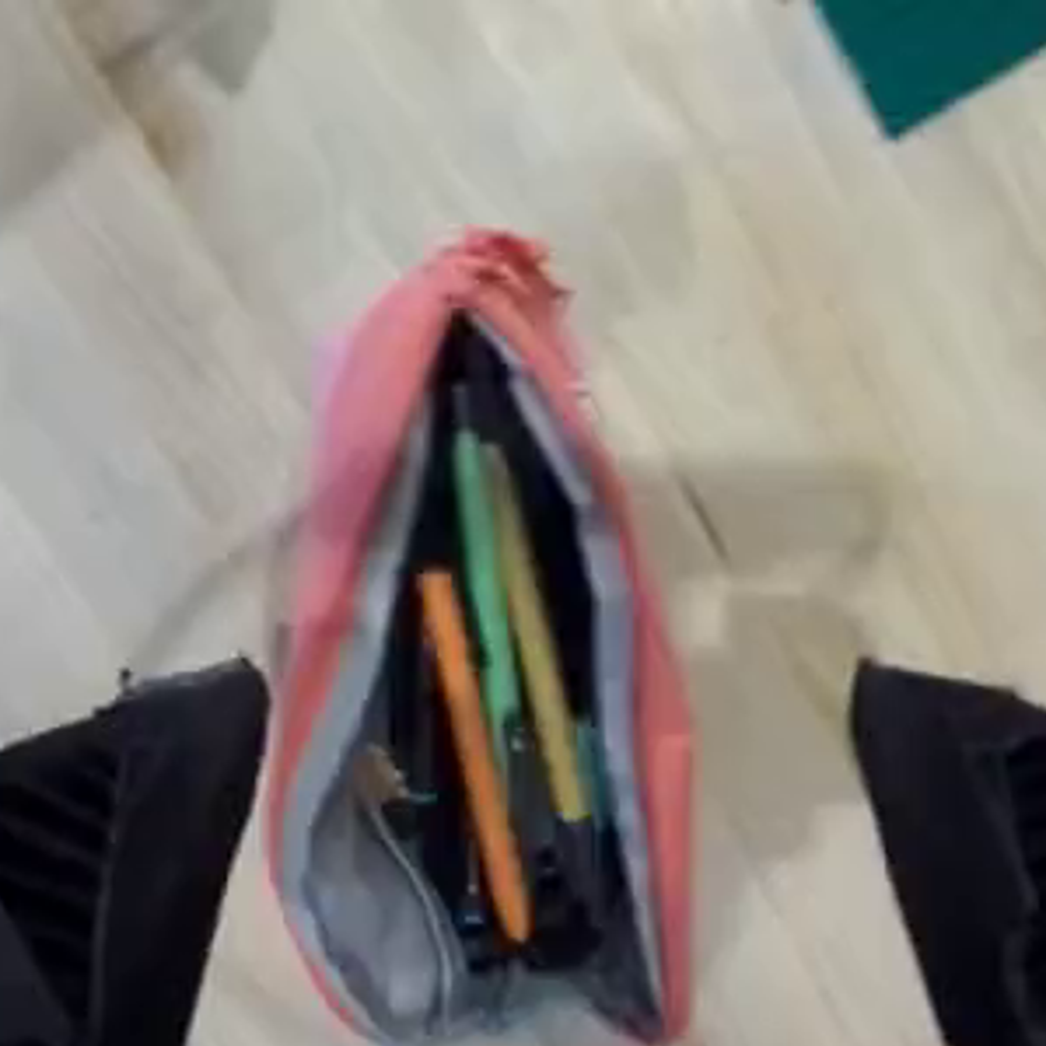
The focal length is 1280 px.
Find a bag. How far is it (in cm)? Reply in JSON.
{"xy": [484, 886], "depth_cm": 38.6}
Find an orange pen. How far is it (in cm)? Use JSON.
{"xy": [439, 592], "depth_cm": 36.5}
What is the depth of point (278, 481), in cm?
40.0
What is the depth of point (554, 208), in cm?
39.9
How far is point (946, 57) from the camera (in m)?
0.40
